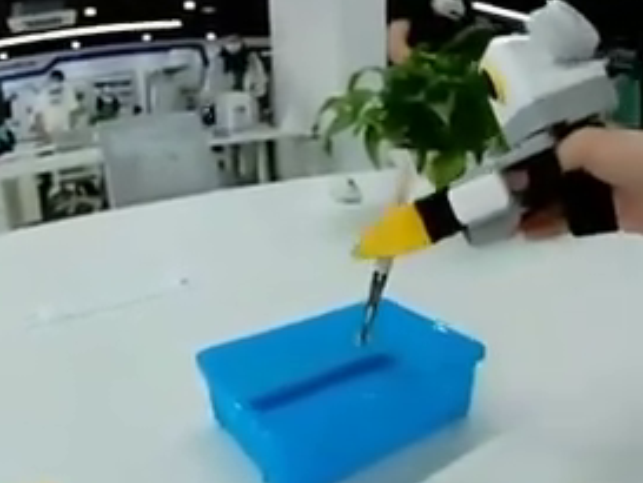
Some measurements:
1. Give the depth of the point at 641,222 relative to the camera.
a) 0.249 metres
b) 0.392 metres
a
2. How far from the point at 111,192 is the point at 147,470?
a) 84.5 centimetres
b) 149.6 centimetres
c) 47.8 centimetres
b
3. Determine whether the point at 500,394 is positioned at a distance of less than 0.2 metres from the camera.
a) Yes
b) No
b
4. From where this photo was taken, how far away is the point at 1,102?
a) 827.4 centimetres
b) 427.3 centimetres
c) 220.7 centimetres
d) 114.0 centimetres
b
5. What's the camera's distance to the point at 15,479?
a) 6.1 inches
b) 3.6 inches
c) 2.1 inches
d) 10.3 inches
d
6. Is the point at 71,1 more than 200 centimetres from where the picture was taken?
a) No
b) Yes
b
